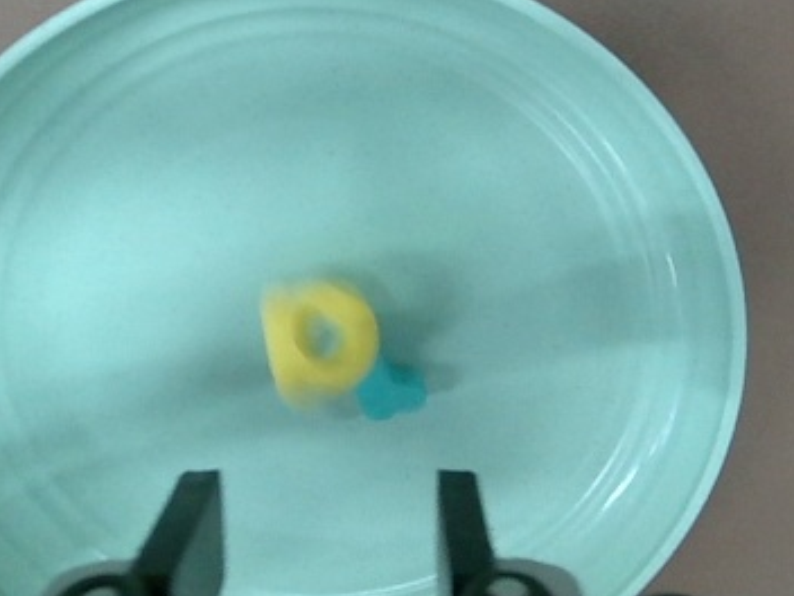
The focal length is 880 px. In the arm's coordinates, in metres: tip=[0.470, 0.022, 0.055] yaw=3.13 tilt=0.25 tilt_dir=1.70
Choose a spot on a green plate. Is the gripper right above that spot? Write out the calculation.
Green plate: at (235, 123)
Spot straight below the gripper: (331, 376)
Gap right in the image ≈ -0.020 m
Gap up in the image ≈ 0.062 m
Image right, in the arm's axes = (cos(yaw), sin(yaw)) = (cos(3.13), sin(3.13)) = (-1.000, 0.012)
Image up, in the arm's axes = (-sin(yaw), cos(yaw)) = (-0.012, -1.000)
Move = gap right × image right + gap up × image up = -0.020 × (-1.000, 0.012) + 0.062 × (-0.012, -1.000) = (0.019, -0.062) m
Goal = tip + move = (0.470, 0.022) + (0.019, -0.062) = (0.489, -0.040) m
Distance to move = √(0.019² + (-0.062)²) = 0.065 m
Lined up (within 0.02 m)? 0.065 ≥ 0.02, so no
